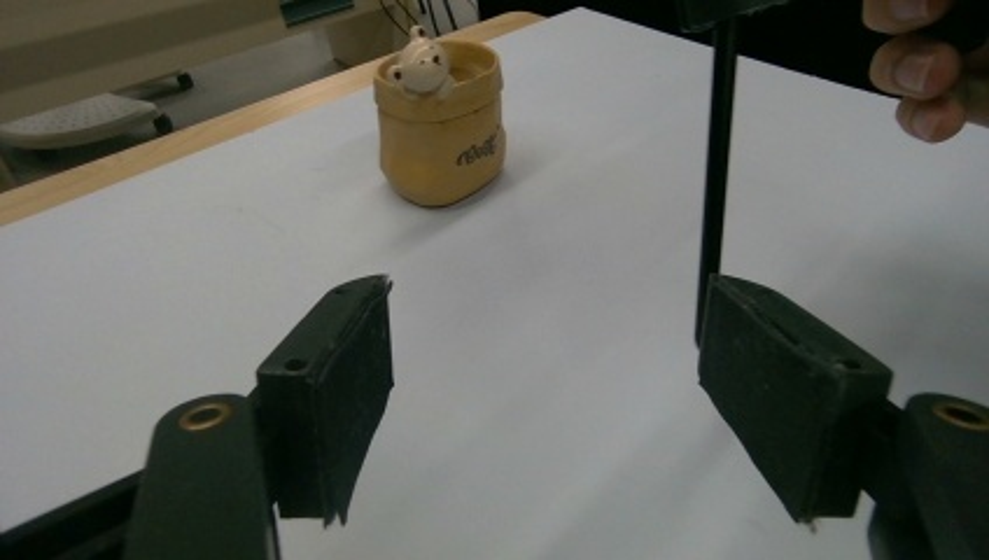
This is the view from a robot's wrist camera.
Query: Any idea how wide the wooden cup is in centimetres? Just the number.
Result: 7.4
